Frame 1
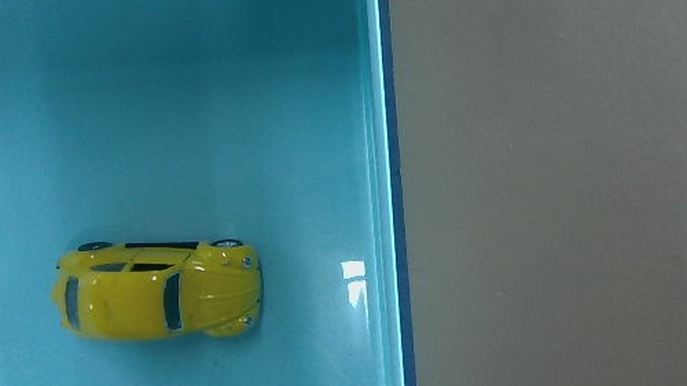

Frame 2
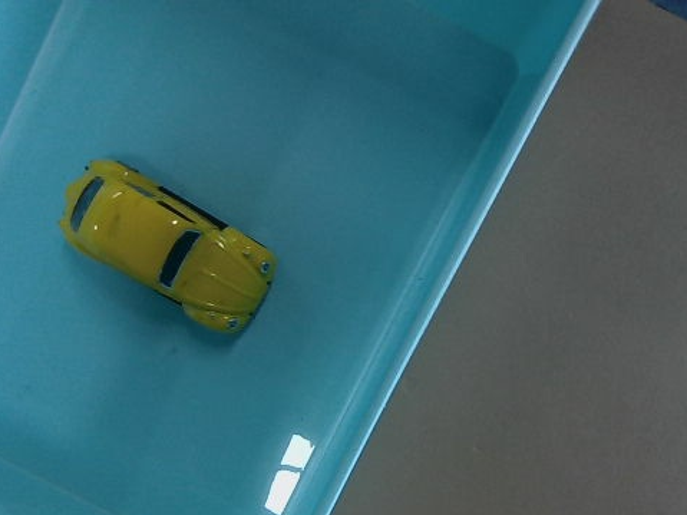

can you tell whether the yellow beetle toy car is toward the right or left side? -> left
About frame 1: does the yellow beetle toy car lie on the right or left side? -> left
